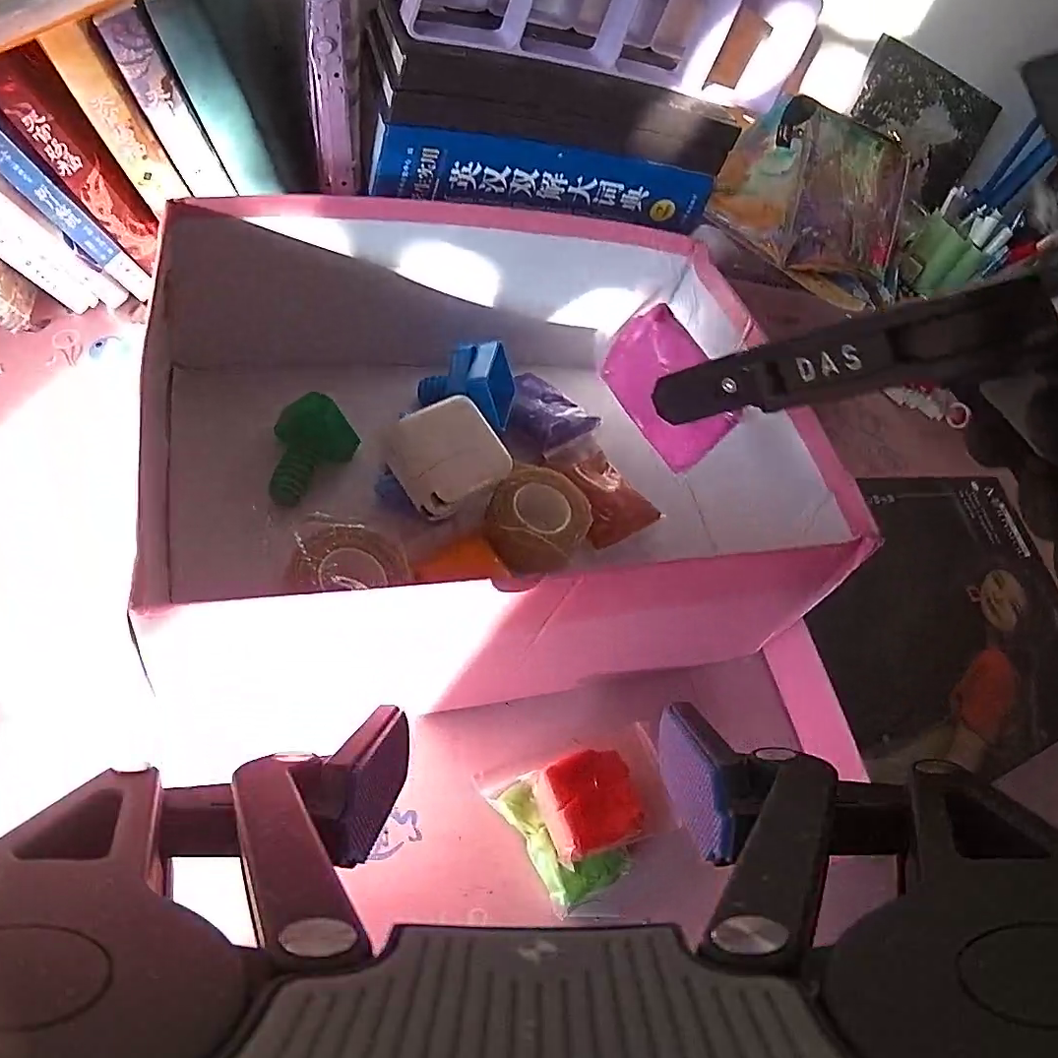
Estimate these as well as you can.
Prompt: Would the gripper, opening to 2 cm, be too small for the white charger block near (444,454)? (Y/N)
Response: Y.

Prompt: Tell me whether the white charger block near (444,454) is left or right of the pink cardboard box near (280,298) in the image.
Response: Right.

